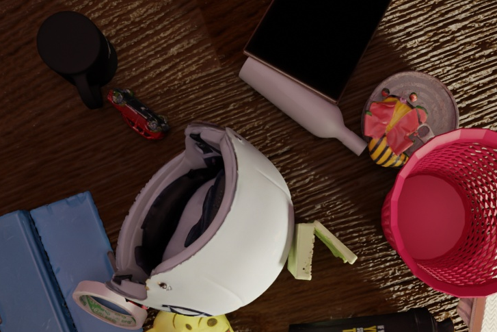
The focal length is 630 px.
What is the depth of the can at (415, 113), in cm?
87.5
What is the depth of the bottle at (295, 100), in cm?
85.9
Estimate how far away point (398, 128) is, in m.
0.81
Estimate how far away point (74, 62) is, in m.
0.78
